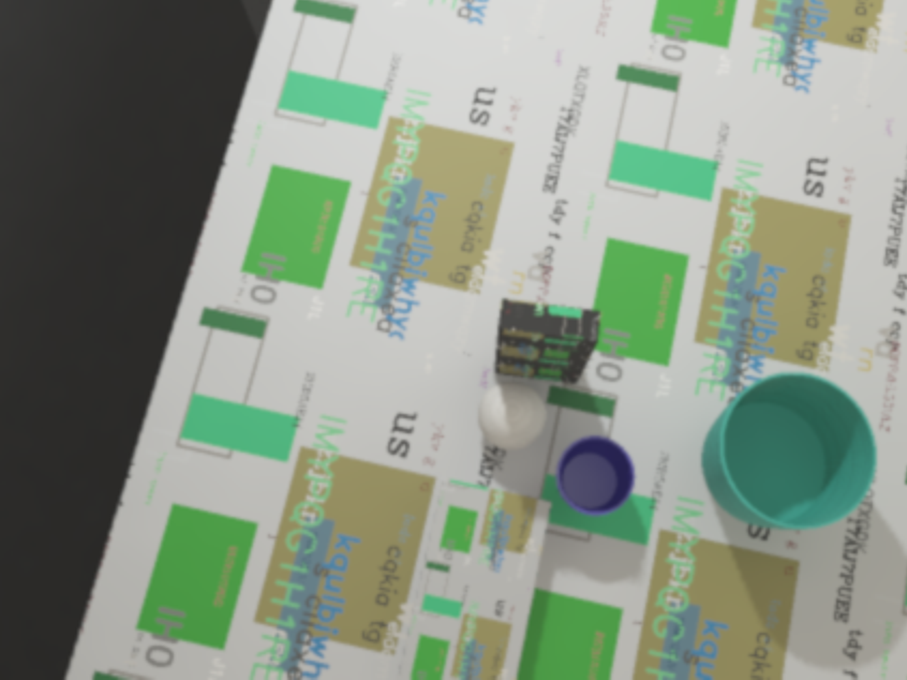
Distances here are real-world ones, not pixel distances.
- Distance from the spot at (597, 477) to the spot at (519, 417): 9.5 cm
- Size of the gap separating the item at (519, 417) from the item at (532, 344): 1.0 cm
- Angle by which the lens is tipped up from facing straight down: 12 deg
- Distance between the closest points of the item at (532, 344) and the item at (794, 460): 11.2 cm
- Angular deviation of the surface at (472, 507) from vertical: 90 deg
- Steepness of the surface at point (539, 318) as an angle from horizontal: 0 deg
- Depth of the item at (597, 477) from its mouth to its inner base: 5.1 cm
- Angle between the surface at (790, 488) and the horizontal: 0 deg
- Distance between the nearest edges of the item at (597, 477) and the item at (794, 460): 6.1 cm
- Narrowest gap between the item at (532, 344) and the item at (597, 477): 5.2 cm
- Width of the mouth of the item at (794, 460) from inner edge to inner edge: 11.5 cm
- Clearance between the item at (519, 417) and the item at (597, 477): 2.6 cm
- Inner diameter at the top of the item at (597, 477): 5.8 cm
